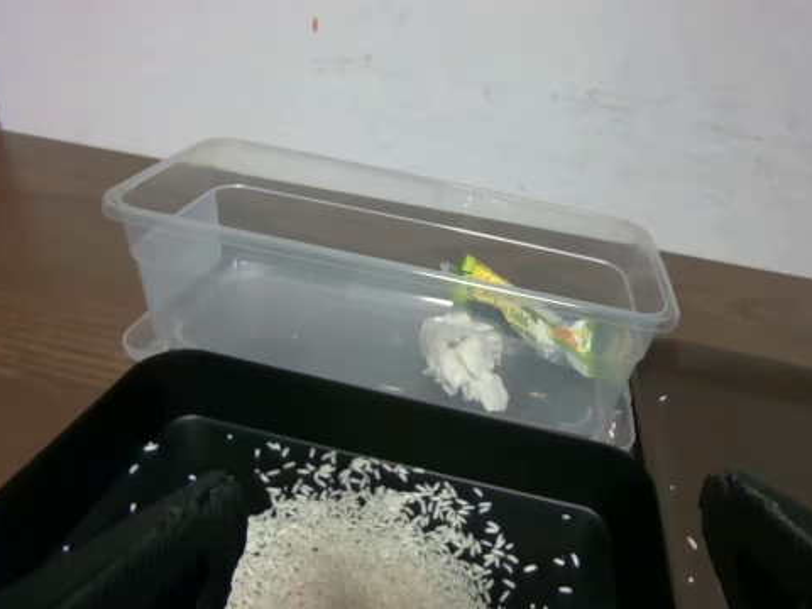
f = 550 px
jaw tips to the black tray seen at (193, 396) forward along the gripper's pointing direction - 17.7cm
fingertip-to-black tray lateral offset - left by 15.2cm
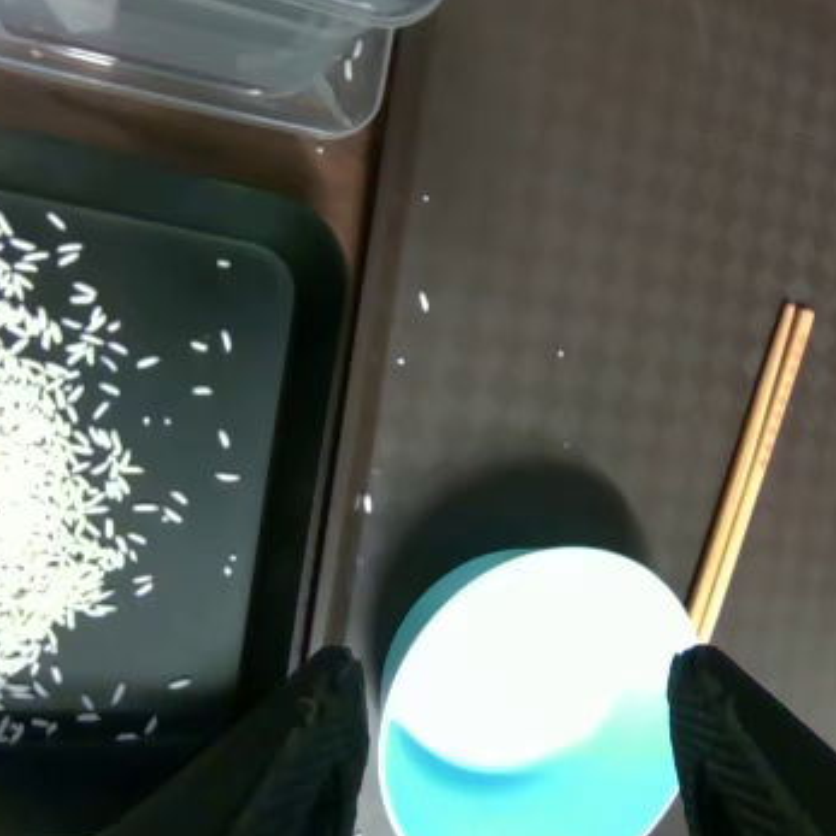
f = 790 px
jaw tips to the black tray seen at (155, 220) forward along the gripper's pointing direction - 17.3cm
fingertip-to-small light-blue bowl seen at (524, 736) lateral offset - right by 0.5cm
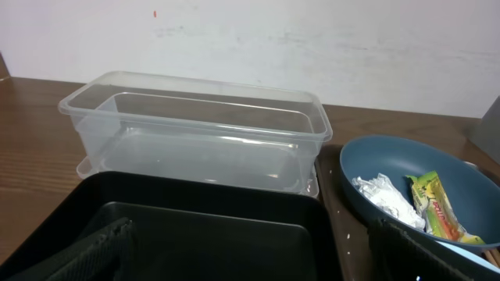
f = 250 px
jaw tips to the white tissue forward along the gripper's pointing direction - 18.2cm
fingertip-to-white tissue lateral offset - right by 15.4cm
